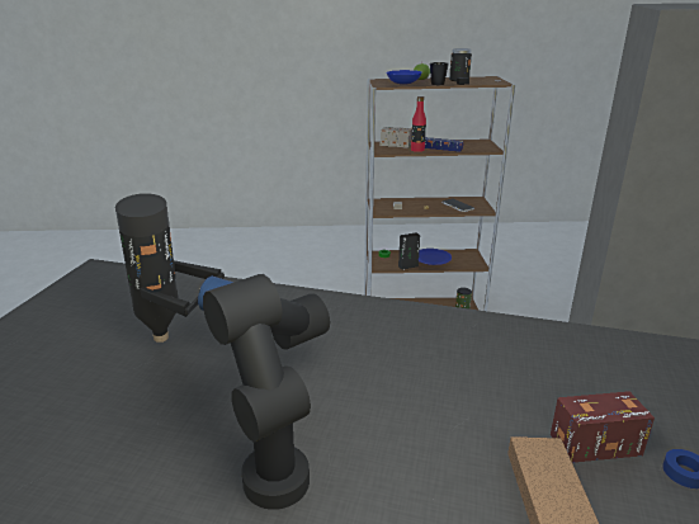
Would you say the box near (601,426) is behind the spot at pixel (584,523), depth-wise, from the camera's view? Yes.
What's the z-distance of the bottle near (147,256) from the camera? Approx. 980 millimeters.
How far away does the spot at pixel (457,443) sit from the point where this was shot? Approx. 924 millimeters.
